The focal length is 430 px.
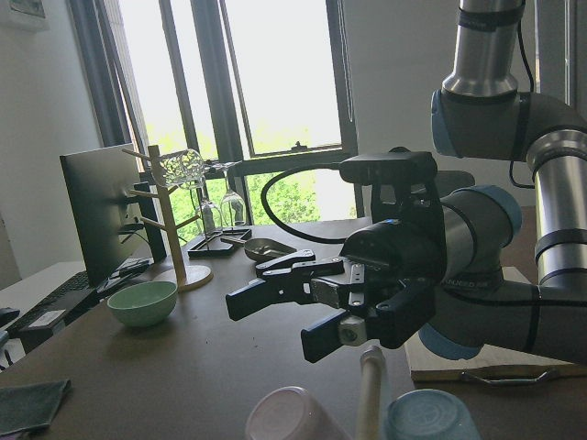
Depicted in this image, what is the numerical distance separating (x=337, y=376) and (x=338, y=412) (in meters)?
0.073

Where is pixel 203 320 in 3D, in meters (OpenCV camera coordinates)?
(-0.175, 0.189, 0.823)

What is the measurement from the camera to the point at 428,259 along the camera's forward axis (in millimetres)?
334

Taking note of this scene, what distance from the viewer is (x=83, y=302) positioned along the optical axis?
1.124 metres

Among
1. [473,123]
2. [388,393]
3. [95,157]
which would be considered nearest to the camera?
[388,393]

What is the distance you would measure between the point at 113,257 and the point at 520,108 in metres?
0.997

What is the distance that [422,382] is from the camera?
0.552m

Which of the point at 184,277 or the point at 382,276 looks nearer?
the point at 382,276

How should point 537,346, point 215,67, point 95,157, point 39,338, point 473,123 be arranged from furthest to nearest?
point 215,67 > point 95,157 > point 39,338 > point 473,123 > point 537,346

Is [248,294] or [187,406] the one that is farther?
[187,406]

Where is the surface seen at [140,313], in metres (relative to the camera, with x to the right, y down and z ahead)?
(-0.286, 0.171, 0.796)

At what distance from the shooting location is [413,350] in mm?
604

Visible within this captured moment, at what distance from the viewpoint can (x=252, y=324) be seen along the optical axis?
78.2cm

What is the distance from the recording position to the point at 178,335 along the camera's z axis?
0.777 metres

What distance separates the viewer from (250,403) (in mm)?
561

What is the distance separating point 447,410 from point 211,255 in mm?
1027

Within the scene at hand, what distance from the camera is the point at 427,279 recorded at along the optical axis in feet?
1.056

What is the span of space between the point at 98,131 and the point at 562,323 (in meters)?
3.256

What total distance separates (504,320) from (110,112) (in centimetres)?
323.7

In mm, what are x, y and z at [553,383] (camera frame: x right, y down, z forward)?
(314, 195, 514)

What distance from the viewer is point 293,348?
67.8 centimetres

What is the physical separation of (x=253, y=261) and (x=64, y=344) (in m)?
0.477
